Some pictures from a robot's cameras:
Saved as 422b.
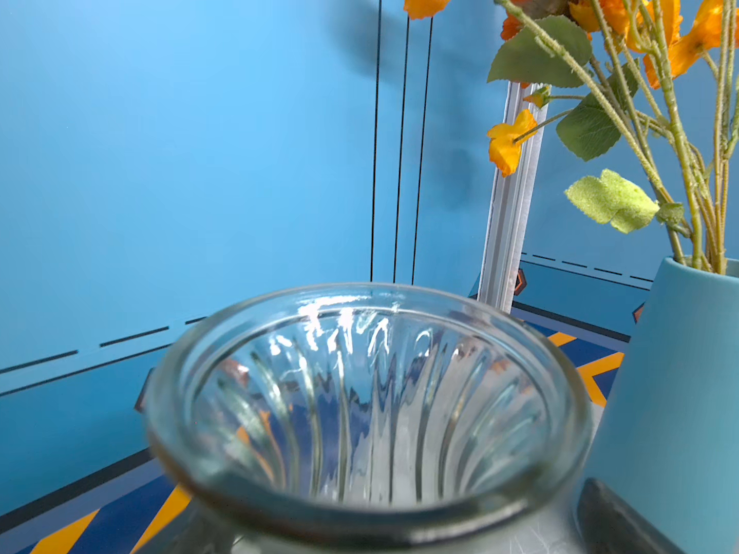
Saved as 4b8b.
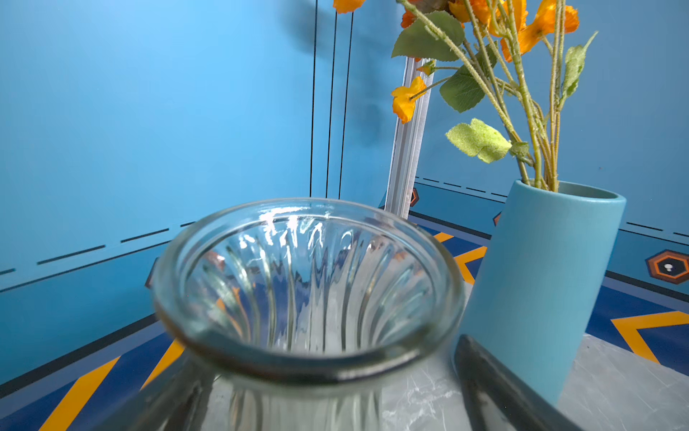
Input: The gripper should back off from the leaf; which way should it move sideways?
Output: Left.
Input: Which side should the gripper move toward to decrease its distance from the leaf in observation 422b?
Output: Right.
